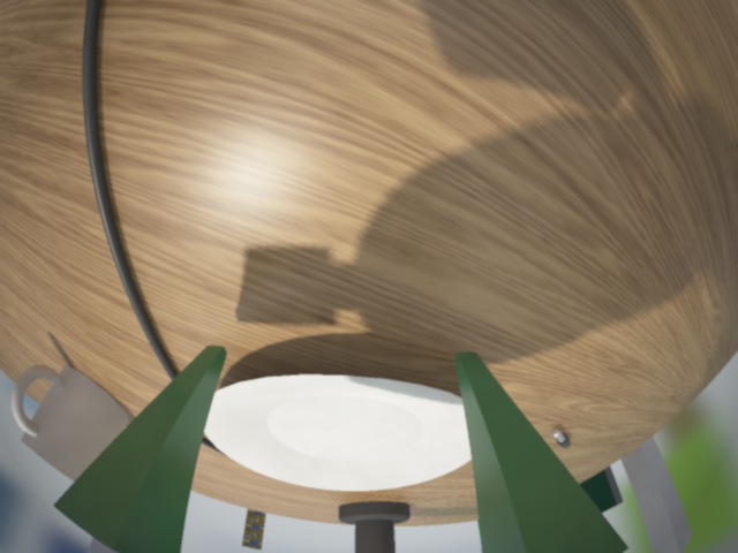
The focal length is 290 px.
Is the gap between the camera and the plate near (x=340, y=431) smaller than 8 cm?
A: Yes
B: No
B
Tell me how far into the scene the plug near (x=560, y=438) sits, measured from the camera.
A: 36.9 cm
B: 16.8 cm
B
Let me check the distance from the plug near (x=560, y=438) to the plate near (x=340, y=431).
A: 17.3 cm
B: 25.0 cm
A
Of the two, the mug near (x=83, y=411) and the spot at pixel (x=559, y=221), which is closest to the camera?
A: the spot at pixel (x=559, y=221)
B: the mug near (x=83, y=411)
A
